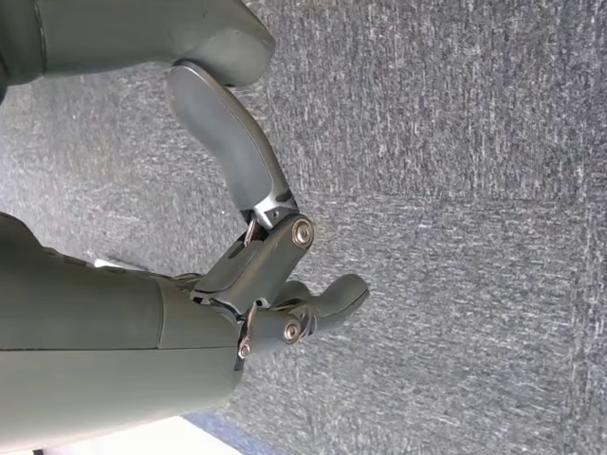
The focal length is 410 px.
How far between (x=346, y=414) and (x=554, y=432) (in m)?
0.336

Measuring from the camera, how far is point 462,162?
0.523 metres

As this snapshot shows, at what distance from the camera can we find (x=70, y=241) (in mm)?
1250

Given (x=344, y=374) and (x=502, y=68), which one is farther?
(x=344, y=374)

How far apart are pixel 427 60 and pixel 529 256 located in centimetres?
27.1

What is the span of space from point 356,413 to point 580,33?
25.60 inches

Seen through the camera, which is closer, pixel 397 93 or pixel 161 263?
pixel 397 93

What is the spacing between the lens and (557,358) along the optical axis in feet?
1.720

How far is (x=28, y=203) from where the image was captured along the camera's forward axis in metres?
1.361

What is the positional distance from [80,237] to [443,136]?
1.100 m

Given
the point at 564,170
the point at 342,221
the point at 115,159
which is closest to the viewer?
the point at 564,170

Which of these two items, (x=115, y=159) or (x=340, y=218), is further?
(x=115, y=159)

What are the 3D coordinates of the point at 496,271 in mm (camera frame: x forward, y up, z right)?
(537, -57, 248)

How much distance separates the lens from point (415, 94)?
1.741 ft

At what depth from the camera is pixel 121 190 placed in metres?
0.992

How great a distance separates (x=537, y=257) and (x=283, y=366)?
520 mm

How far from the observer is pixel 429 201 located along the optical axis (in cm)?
56.1

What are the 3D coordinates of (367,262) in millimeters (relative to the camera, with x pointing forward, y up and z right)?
(644, -54, 99)

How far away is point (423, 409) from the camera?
0.659 metres

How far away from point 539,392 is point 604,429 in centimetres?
7.5

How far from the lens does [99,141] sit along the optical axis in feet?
3.245

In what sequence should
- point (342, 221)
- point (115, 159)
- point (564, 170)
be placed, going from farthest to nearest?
point (115, 159) → point (342, 221) → point (564, 170)

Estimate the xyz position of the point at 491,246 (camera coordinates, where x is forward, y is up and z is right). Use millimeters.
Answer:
(531, -25, 239)
